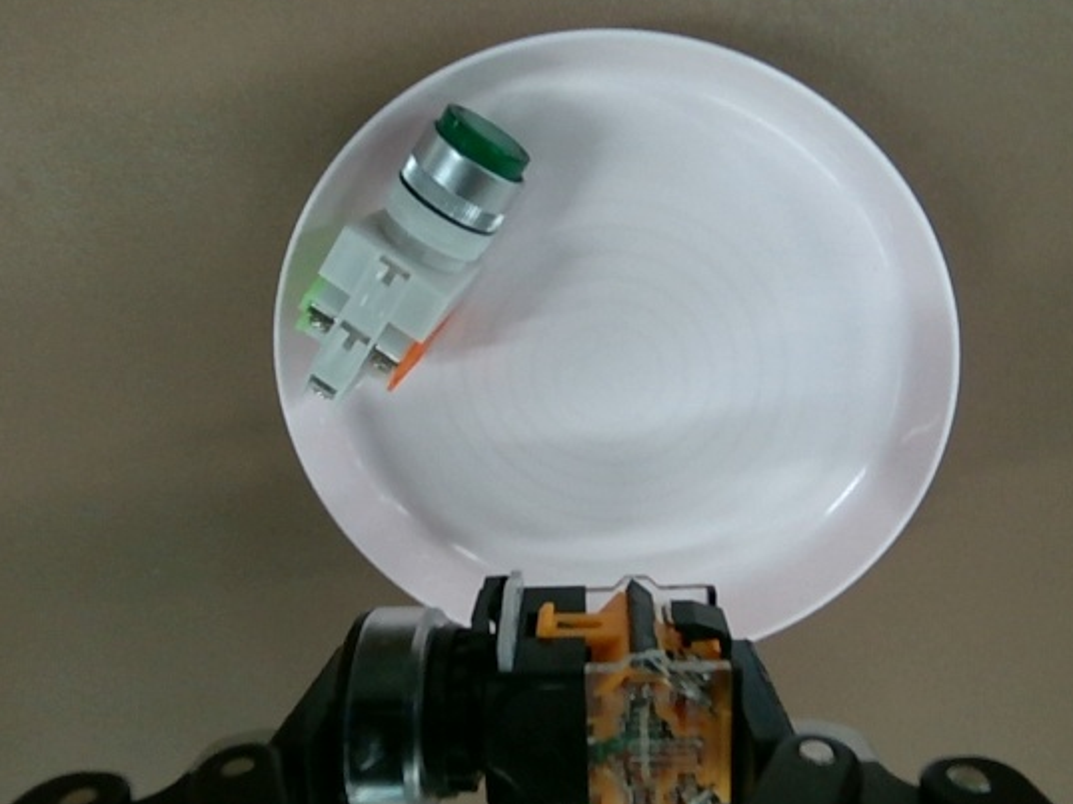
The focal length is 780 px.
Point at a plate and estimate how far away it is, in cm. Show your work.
Pixel: (692, 375)
Edges: (276, 308), (958, 350)
Size in the image = sqrt((958 - 276)^2 + (350 - 308)^2) = 683 px
Actual size ≈ 18.0 cm
Distance = focal length * actual size / size in the image = 780 * 18.0 / 683 = 20.6 cm
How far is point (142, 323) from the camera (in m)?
0.234
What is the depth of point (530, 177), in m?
0.202
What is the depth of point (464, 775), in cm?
12.6
